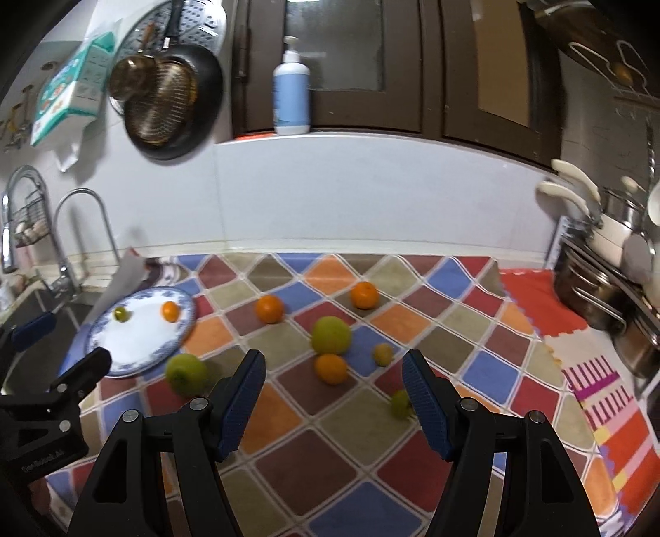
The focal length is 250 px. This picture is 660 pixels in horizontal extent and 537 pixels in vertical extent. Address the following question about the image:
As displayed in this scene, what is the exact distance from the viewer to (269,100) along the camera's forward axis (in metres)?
0.380

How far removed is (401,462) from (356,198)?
15.37 inches

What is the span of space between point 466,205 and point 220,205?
46.2 centimetres

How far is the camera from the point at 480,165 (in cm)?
37.4

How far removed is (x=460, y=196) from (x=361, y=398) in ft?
1.261

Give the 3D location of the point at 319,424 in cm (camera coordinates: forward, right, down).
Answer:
(22.6, -1.4, 13.9)

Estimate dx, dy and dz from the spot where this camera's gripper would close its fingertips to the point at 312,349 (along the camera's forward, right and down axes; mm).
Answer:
(186, -28, 46)

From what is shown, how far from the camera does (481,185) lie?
0.395 meters

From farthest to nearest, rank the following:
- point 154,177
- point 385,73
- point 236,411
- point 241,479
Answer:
point 154,177
point 385,73
point 241,479
point 236,411

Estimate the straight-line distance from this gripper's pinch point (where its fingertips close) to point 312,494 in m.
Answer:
0.148

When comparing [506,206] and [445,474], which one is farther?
[506,206]

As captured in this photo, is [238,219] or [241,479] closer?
[241,479]

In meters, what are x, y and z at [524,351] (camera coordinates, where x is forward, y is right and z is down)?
(0.291, 0.285, 0.100)

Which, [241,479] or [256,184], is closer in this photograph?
[241,479]

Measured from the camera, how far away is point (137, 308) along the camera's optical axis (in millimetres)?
362

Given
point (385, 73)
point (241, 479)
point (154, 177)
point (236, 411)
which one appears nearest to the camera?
point (236, 411)

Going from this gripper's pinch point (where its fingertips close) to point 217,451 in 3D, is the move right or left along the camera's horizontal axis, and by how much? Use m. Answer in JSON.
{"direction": "left", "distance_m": 0.035}

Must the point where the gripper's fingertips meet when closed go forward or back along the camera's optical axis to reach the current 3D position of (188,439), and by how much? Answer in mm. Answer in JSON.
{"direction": "back", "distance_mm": 75}

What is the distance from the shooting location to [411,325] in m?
0.354

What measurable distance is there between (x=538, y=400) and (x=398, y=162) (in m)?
0.417

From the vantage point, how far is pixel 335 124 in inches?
16.07

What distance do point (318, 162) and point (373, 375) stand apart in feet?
1.092

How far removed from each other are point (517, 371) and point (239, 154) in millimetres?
545

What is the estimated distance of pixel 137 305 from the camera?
1.203 ft

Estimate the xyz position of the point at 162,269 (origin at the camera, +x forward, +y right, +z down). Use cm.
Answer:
(45.7, -36.7, -3.2)

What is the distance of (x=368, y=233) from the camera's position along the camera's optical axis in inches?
17.90

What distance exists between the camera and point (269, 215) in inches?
17.19
